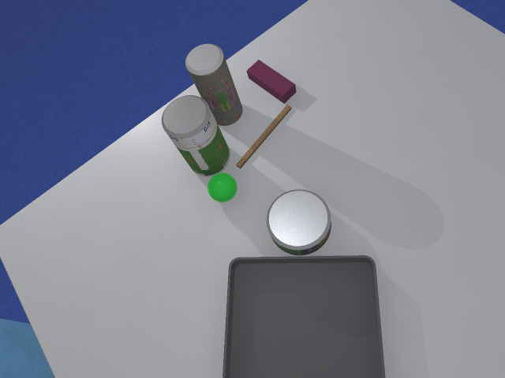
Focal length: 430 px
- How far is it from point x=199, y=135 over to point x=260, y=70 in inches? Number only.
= 8.0
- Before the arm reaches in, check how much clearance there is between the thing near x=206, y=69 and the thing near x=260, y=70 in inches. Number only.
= 1.7
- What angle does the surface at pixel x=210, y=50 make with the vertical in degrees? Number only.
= 90
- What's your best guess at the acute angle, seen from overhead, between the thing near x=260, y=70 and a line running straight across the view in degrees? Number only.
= 46
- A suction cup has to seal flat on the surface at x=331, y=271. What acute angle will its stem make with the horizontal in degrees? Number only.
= 90
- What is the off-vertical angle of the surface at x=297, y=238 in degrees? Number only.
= 90
